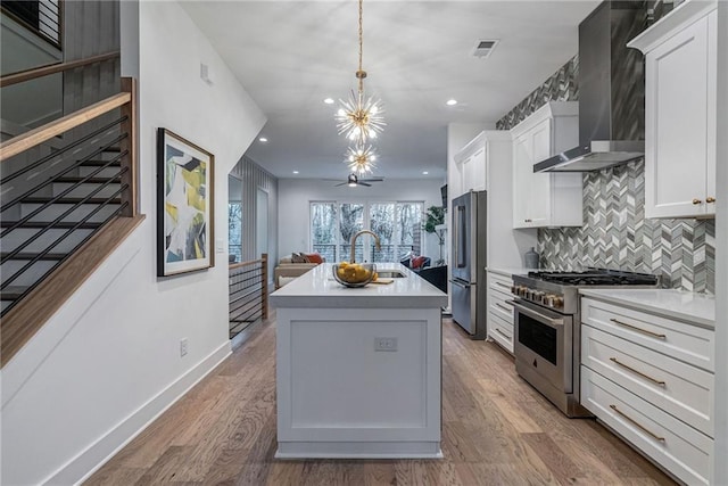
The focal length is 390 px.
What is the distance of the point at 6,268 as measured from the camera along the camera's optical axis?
2516mm

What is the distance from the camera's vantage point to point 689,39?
206 cm

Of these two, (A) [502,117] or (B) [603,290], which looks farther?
(A) [502,117]

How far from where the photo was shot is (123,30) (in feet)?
8.16

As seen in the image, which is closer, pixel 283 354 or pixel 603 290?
pixel 283 354

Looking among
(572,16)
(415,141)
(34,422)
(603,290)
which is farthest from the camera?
(415,141)

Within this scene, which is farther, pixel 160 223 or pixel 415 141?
pixel 415 141

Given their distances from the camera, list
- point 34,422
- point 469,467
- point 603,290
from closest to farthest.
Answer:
1. point 34,422
2. point 469,467
3. point 603,290

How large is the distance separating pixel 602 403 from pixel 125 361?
9.38 ft

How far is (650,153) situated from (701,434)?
5.08 ft

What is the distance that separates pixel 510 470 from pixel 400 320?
949mm

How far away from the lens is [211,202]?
137 inches

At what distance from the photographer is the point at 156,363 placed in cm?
262

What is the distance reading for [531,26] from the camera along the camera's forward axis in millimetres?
3104

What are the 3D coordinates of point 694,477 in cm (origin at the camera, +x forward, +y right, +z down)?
(174, 147, 104)

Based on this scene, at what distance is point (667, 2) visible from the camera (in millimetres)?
2629

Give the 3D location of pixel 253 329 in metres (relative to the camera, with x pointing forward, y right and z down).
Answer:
(5.13, -1.46, 1.13)

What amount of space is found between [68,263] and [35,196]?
1.48m

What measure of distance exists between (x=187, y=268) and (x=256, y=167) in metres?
6.31

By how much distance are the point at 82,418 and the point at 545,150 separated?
12.9 feet

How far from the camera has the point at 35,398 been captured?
5.46 ft

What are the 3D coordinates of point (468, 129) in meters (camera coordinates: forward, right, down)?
(5.73, 1.52, -1.67)

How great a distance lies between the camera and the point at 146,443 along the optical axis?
7.52 ft
